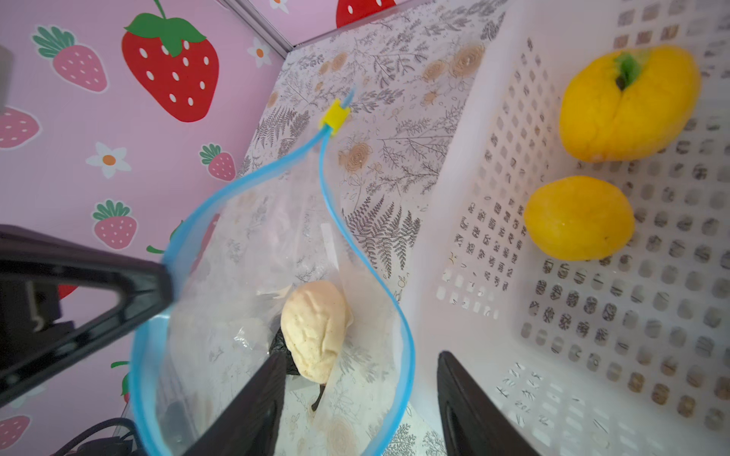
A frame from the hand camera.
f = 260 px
Moving the yellow fruit at (619, 124) toward the white basket at (591, 345): up or down, as seen in the picture? Answer in JSON.

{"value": "down"}

Is the end effector offset to the left relative to the white basket at (591, 345)? Answer in JSON.

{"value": true}

Should the gripper translate right or left in the image frame to decrease separation from the yellow fruit at (619, 124)? Answer in JSON.

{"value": "right"}

